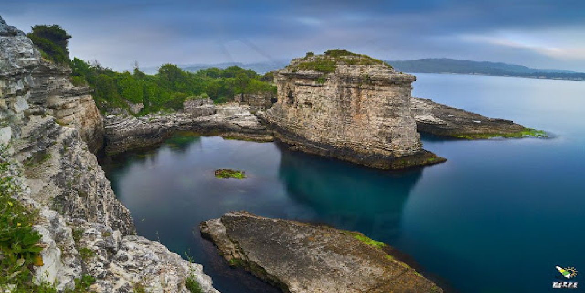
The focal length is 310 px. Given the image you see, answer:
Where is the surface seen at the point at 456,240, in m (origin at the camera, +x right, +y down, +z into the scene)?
(10.33, 5.90, 19.75)

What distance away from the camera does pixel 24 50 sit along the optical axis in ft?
31.3

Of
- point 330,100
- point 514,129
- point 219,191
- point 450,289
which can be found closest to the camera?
point 450,289

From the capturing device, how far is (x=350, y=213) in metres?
23.1

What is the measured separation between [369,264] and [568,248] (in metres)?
13.9

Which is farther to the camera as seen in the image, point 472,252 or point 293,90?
point 293,90

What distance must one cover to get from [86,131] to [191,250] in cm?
1893

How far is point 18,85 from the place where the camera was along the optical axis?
354 inches

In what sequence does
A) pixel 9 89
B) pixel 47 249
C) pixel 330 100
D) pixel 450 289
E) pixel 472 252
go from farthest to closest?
pixel 330 100
pixel 472 252
pixel 450 289
pixel 9 89
pixel 47 249

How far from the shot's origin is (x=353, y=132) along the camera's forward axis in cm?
3241

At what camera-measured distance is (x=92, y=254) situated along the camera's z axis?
617 centimetres

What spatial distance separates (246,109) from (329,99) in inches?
801

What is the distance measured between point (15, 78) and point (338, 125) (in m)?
27.6

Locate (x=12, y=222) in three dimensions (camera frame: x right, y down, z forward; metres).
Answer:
(-4.61, 1.25, 5.18)

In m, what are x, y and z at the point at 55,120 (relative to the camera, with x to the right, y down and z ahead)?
(-8.81, -0.96, 11.68)

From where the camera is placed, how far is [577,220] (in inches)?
888

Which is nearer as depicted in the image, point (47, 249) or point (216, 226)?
point (47, 249)

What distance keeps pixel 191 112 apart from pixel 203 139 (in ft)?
23.8

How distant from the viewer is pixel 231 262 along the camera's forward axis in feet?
52.4

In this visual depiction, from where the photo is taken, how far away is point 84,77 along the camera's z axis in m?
36.7

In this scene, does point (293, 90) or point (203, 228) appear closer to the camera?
point (203, 228)

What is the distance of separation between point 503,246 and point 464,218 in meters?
3.61

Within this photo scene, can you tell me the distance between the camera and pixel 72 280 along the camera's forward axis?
5203mm
